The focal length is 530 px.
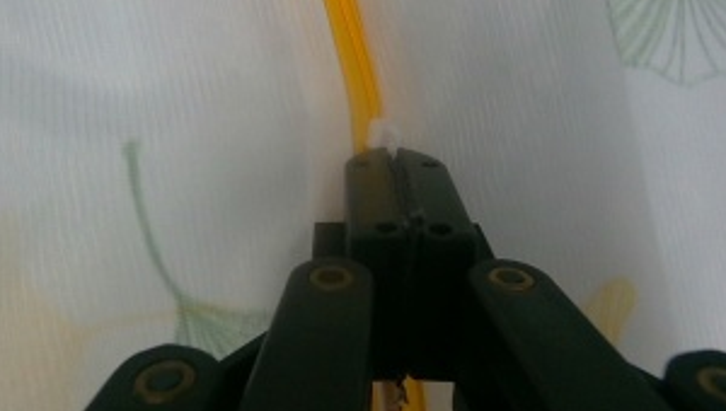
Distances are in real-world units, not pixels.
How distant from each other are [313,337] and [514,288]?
0.028m

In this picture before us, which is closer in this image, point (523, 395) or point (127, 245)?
point (523, 395)

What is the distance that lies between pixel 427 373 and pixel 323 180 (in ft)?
0.119

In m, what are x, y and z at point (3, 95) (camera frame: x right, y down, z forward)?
(-0.069, -0.021, 0.096)

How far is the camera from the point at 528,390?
5.8 centimetres

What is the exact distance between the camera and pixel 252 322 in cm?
10.8

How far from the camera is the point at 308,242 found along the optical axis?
9.4 centimetres

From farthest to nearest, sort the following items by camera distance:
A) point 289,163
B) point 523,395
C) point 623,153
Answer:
1. point 623,153
2. point 289,163
3. point 523,395

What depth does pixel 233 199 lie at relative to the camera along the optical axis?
0.350 feet

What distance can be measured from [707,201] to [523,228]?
1.78 inches

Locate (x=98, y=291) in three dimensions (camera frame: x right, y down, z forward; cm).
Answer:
(-5.2, 1.7, 10.2)

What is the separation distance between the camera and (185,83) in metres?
0.102

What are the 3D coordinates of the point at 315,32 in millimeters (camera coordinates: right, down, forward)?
(-10, -36, 108)

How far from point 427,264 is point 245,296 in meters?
0.046

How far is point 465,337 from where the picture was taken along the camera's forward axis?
7.6 cm

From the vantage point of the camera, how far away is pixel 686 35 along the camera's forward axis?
0.396 feet

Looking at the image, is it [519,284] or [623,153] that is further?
[623,153]

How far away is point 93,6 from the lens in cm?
9.8

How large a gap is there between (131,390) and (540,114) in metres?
0.095

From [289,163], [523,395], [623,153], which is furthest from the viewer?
[623,153]

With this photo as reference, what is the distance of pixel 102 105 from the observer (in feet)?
0.327
